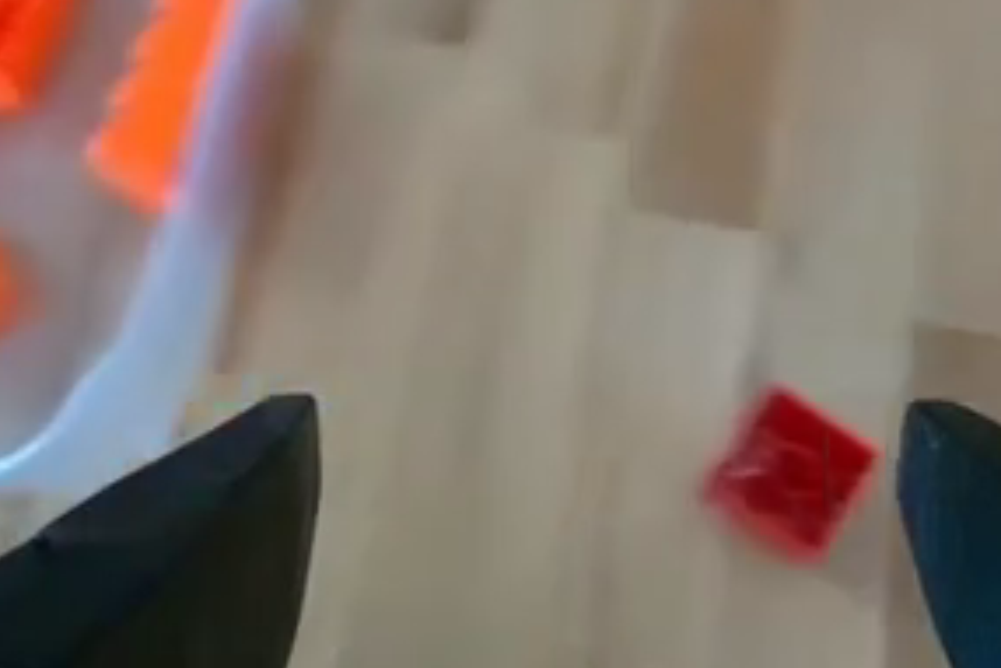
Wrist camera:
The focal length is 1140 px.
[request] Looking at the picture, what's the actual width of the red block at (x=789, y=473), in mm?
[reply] 31 mm.
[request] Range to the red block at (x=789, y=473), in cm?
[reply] 28 cm.
